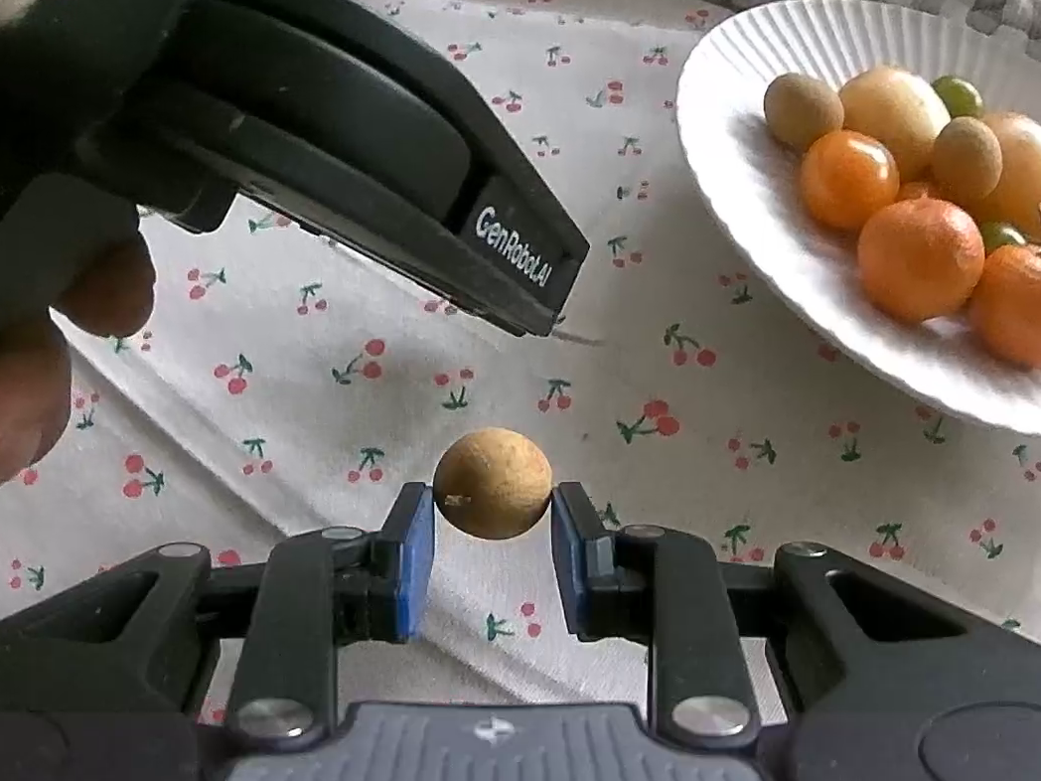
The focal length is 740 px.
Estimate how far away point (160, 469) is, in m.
0.20
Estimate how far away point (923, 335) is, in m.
0.18
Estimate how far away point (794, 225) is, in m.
0.21
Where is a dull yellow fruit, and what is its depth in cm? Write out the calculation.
Location: (494, 478)
Opposite edges: (468, 534), (518, 434)
Apparent size = √((518 − 468)² + (534 − 434)²) = 112 px
Physical size ≈ 2.1 cm
Depth = focal length × physical size ÷ apparent size = 740 × 2.1 ÷ 112 = 13.9 cm
